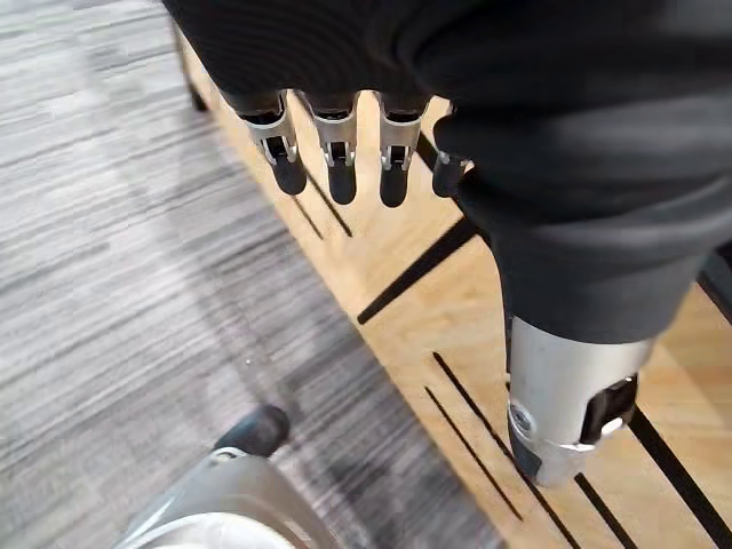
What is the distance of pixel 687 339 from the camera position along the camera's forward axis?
0.18m

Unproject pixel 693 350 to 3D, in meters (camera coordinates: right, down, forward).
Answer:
(0.165, 0.034, 0.179)

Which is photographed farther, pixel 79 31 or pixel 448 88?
pixel 79 31

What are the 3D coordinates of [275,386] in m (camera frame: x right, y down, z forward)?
(-0.168, 0.167, 0.575)

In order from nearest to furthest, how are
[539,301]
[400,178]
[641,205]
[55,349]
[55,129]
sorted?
[641,205]
[539,301]
[400,178]
[55,349]
[55,129]

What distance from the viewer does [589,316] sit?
0.227 feet

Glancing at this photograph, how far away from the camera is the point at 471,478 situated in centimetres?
55.0

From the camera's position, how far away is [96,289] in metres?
0.55

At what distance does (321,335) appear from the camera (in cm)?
61.6

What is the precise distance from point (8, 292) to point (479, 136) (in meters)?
0.74

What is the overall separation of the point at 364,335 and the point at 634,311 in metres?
0.53

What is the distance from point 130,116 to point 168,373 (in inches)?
19.24

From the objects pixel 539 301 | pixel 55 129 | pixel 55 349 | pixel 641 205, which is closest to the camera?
pixel 641 205

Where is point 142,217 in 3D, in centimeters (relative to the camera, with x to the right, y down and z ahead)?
(-40.8, -11.8, 60.4)

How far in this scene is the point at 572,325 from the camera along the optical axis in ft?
0.24

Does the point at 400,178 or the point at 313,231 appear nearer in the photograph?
the point at 400,178

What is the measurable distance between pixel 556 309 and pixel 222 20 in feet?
0.30

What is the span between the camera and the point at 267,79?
0.09 meters

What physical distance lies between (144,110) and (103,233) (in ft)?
0.85

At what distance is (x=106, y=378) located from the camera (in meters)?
0.52

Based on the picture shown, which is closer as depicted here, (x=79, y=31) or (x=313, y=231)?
(x=313, y=231)

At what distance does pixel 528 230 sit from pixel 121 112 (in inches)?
32.83

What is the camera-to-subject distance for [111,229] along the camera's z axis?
1.923ft
